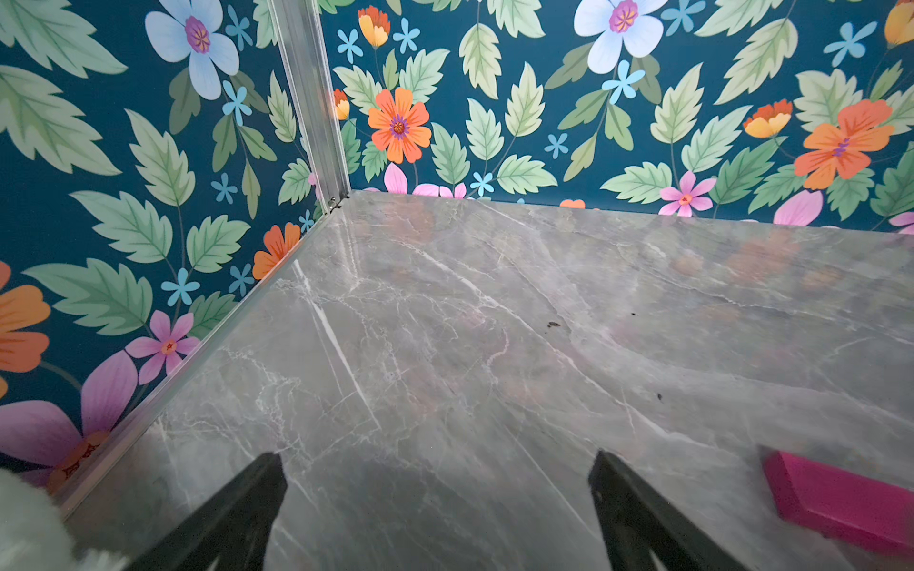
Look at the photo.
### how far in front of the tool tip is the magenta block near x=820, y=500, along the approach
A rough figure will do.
About 3 cm.

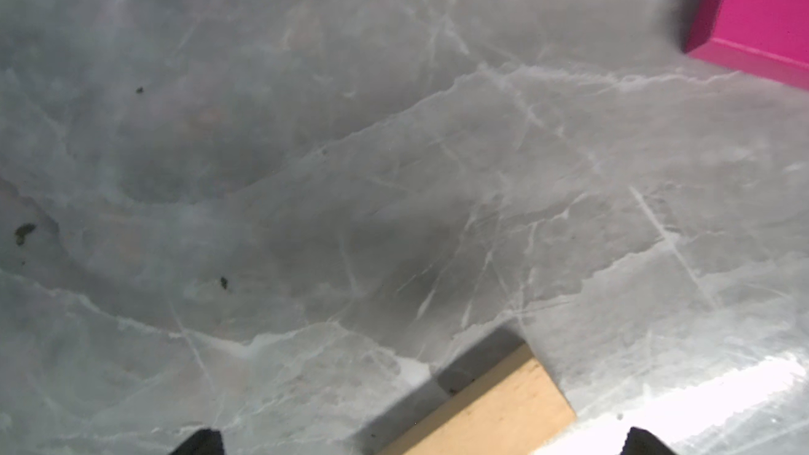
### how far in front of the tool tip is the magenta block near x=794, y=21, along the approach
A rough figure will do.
About 8 cm.

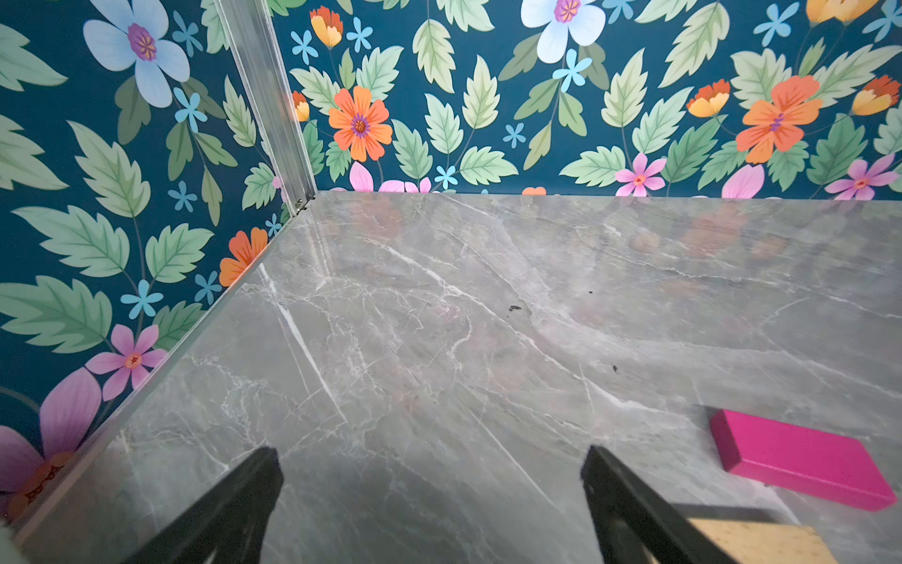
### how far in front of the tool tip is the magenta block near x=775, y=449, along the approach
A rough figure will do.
About 5 cm.

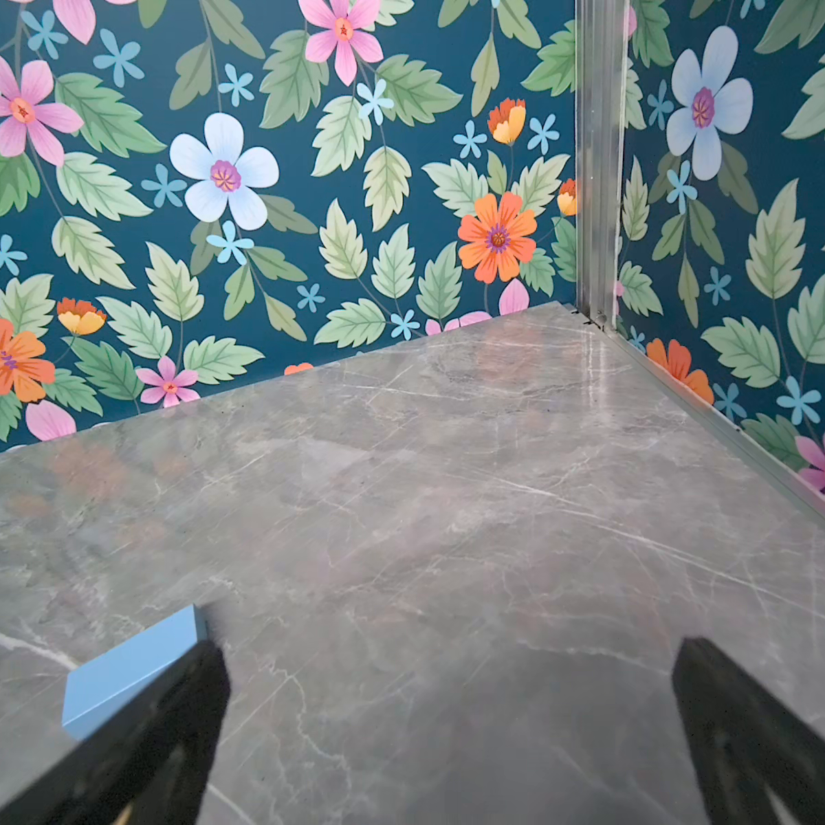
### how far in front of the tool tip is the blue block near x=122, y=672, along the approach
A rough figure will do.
About 9 cm.

